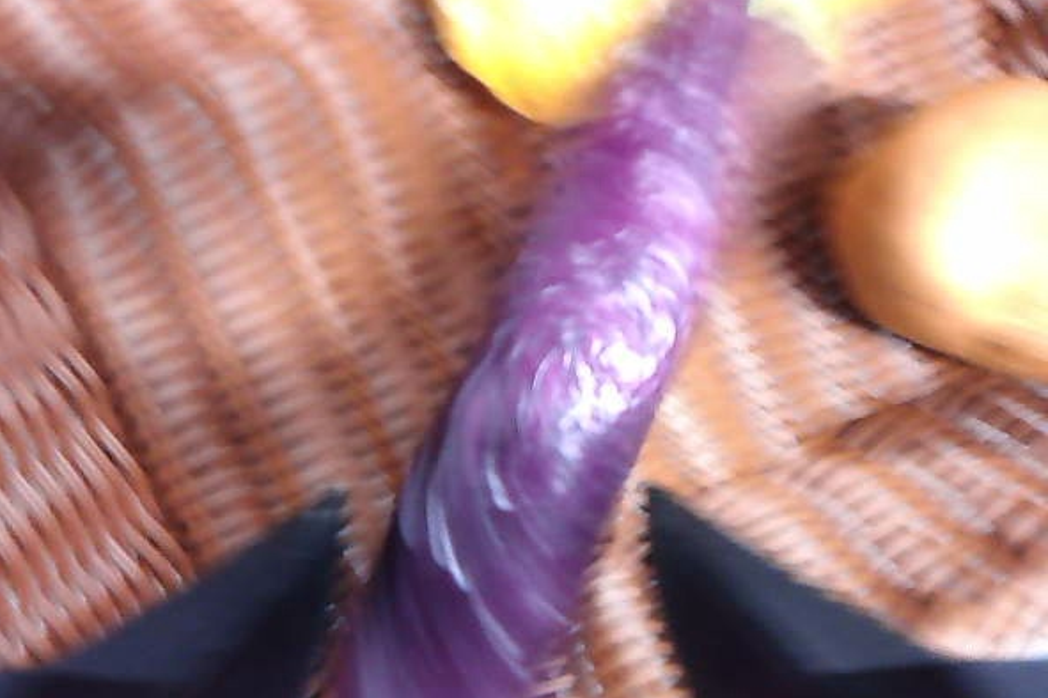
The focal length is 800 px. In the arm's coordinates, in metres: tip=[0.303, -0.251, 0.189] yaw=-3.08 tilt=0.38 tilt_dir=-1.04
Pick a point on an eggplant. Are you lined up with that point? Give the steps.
Eggplant: at (561, 403)
Where the gripper would land: (493, 511)
Gap right in the image ≈ 0.013 m
Gap up in the image ≈ 0.020 m
Image right, in the arm's axes = (cos(yaw), sin(yaw)) = (cos(-3.08), sin(-3.08)) = (-0.998, -0.062)
Image up, in the arm's axes = (-sin(yaw), cos(yaw)) = (0.062, -0.998)
Move = gap right × image right + gap up × image up = 0.013 × (-0.998, -0.062) + 0.020 × (0.062, -0.998) = (-0.012, -0.021) m
Target = tip + move = (0.303, -0.251) + (-0.012, -0.021) = (0.291, -0.272) m
Distance to move = √((-0.012)² + (-0.021)²) = 0.024 m
Lined up (within 0.02 m)? 0.024 ≥ 0.02, so no
